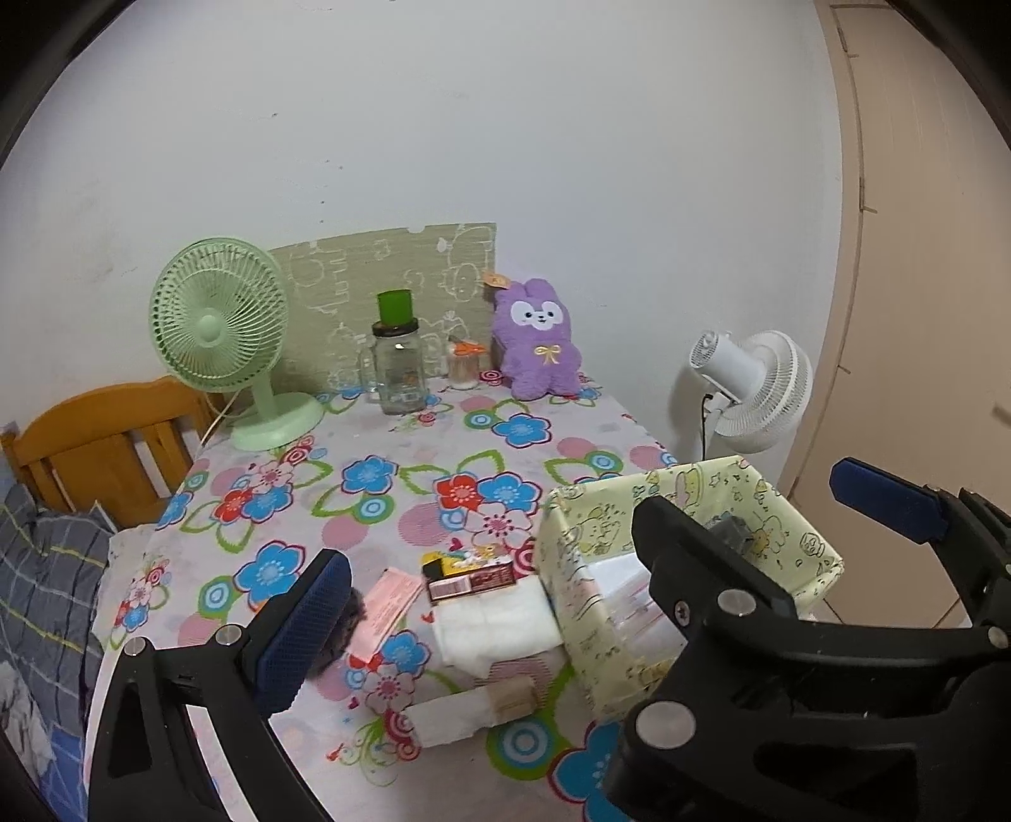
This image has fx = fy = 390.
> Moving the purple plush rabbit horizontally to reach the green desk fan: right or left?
Left.
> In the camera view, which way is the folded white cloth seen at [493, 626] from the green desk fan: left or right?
Right.
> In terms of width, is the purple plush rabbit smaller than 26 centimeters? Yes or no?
Yes.
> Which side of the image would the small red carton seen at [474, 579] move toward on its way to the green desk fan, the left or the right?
Left.
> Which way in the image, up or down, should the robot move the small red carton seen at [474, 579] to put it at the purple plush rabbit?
Up.
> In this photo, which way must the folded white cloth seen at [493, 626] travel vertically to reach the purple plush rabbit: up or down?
Up.
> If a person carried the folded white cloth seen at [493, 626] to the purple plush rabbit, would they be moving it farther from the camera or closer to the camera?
Farther.
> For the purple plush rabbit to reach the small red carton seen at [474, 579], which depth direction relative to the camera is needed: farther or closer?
Closer.
